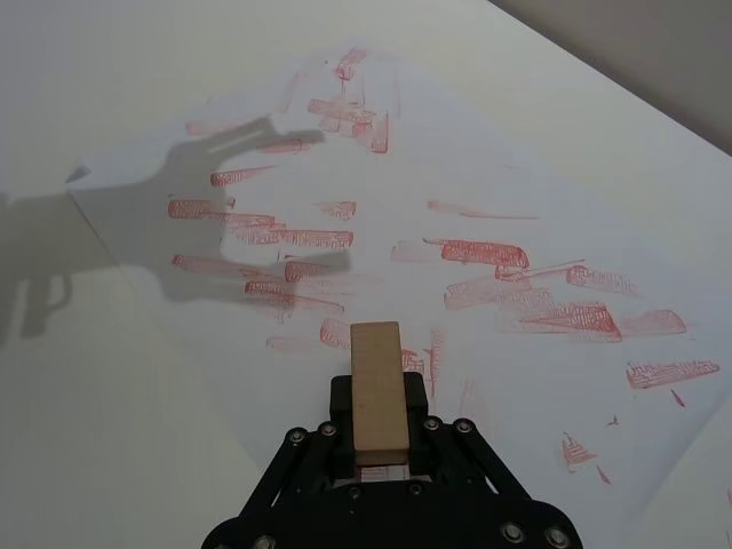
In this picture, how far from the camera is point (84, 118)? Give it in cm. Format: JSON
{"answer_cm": 25.6}
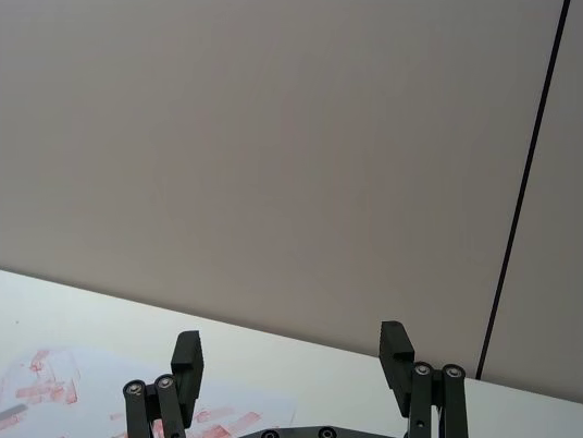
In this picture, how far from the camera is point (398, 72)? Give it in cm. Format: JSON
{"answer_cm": 36.7}
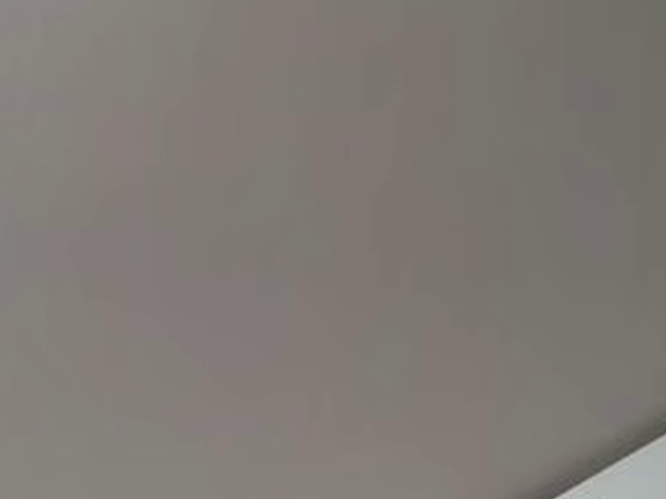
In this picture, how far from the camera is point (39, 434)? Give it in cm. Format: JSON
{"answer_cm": 39.8}
